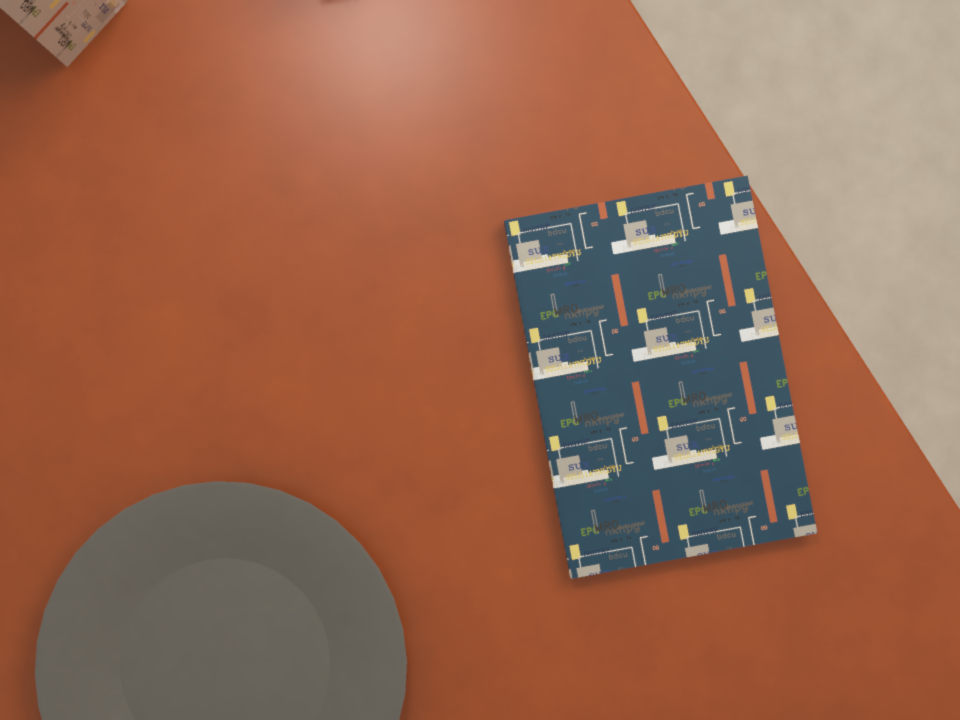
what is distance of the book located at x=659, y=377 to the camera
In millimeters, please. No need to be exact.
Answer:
1002 mm.
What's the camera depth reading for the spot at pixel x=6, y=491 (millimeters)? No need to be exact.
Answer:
1010 mm.
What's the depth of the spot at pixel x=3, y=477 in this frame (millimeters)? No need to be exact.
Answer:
1011 mm.
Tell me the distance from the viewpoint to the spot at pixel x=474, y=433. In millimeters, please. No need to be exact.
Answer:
1012 mm.
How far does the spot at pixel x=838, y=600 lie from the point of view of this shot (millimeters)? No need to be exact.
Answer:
1006 mm.
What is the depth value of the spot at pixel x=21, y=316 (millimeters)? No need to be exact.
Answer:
1016 mm.
